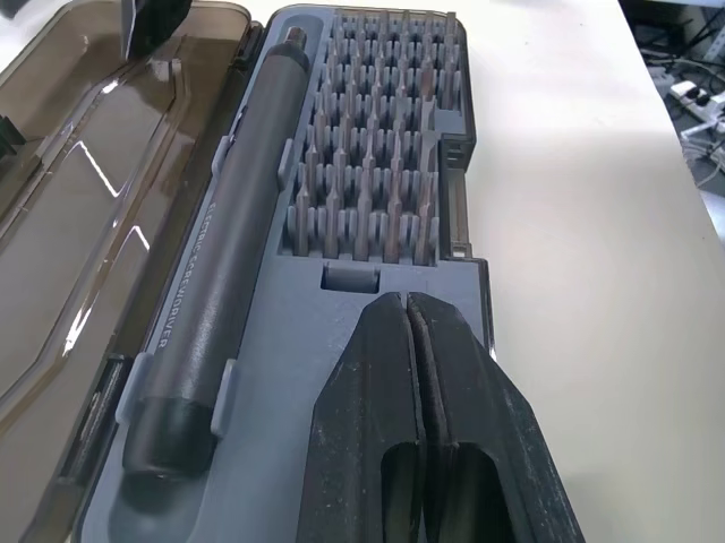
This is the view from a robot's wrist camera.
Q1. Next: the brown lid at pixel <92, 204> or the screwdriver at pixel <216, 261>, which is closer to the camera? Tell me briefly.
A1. That would be the screwdriver.

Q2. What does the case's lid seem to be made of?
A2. It seems to be made of see-through tinted plastic.

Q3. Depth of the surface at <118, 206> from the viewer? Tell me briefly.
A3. Somewhere near 14.0 cm.

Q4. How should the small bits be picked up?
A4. Grip one gently and lift it straight out.

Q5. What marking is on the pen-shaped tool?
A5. Lettering reading "ELECTRIC SCREWDRIVER"

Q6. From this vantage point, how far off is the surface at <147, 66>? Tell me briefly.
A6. Somewhere near 18.1 cm.

